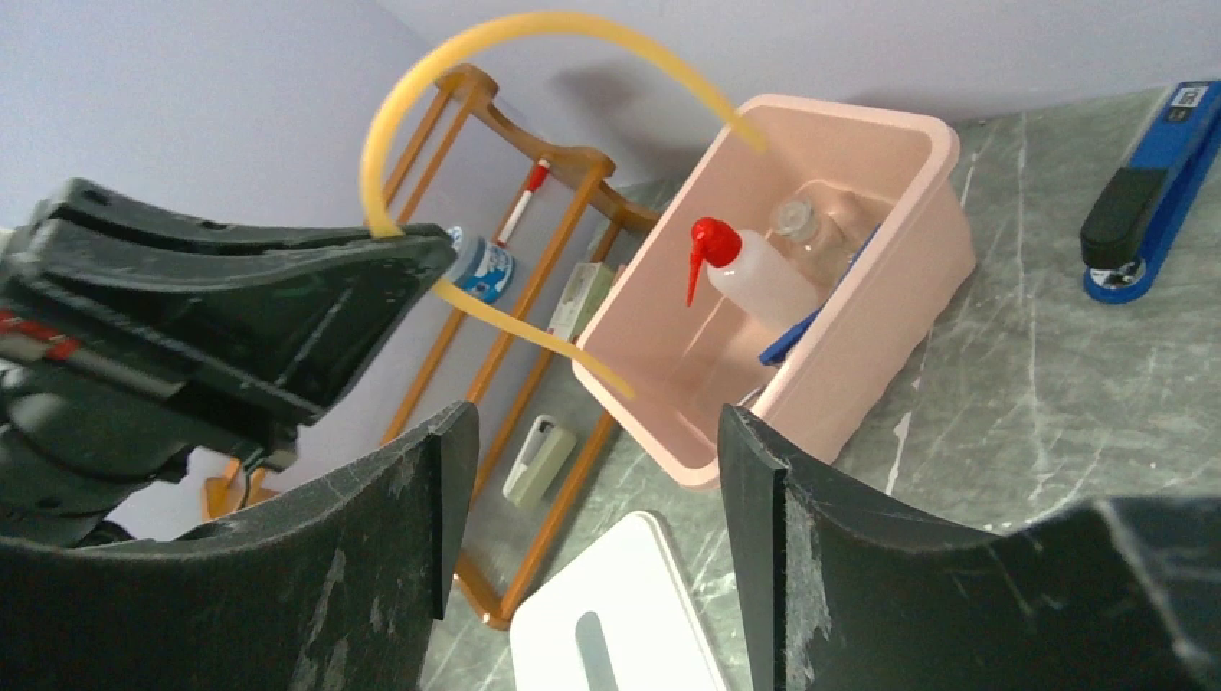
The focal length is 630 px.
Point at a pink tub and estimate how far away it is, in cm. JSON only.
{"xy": [879, 154], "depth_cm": 46.4}
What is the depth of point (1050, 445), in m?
0.405
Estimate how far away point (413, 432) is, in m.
0.121
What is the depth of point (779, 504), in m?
0.091
